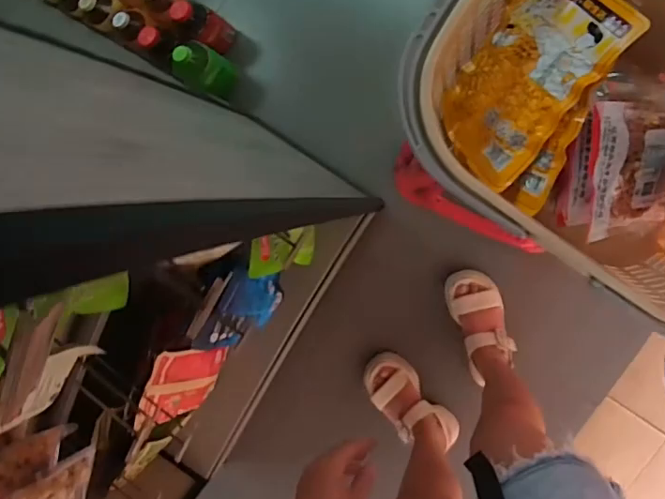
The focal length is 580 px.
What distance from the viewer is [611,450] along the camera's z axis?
1.194m

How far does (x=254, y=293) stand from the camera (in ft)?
2.958

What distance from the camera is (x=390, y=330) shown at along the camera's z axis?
1.173 m

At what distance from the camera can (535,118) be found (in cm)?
51.0

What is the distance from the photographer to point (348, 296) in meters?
1.216

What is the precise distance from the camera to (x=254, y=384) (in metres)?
1.096

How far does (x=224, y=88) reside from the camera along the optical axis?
3.712 ft

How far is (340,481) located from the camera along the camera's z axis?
47.1 cm

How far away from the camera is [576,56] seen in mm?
482

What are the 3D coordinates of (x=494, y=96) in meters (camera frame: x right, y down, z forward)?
(0.158, -0.158, 0.557)
